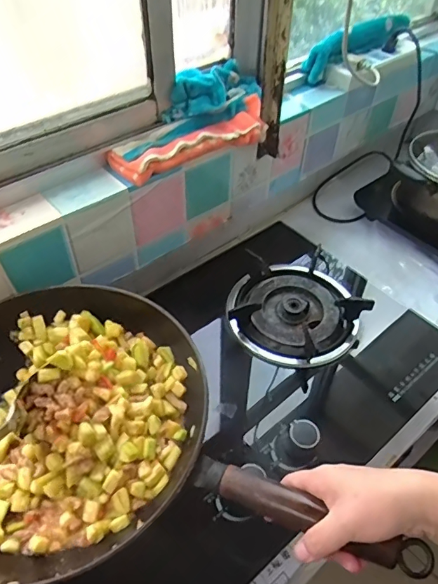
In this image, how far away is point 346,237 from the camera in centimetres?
104.5

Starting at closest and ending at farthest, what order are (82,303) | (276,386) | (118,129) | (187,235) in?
1. (82,303)
2. (118,129)
3. (187,235)
4. (276,386)

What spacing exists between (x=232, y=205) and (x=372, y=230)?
1.278 ft

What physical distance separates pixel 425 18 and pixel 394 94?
0.358 metres

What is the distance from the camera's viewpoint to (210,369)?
5.030ft

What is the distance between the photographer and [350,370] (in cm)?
217.5

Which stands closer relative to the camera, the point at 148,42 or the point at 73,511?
the point at 73,511

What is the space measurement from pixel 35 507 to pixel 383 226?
35.05 inches

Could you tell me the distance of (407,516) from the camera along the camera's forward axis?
0.347 meters

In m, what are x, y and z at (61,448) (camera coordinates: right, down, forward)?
(-0.158, 0.157, 0.463)

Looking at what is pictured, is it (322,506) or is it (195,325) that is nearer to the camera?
(322,506)

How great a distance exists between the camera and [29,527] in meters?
0.452

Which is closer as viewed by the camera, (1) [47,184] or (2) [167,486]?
(2) [167,486]

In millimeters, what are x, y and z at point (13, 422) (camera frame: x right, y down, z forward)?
(-197, 125, 441)

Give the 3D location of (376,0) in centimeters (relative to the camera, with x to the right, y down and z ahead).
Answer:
(33.4, -61.6, 97.5)

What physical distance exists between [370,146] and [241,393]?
2.756 ft

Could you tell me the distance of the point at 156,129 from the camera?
68.6 centimetres

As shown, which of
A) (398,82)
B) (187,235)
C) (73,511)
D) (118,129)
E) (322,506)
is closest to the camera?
(322,506)

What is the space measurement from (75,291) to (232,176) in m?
0.360

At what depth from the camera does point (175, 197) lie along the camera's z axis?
72.9 centimetres

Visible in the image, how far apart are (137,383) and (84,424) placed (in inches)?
2.99

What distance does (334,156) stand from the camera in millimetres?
1029

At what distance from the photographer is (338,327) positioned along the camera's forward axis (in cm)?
75.4
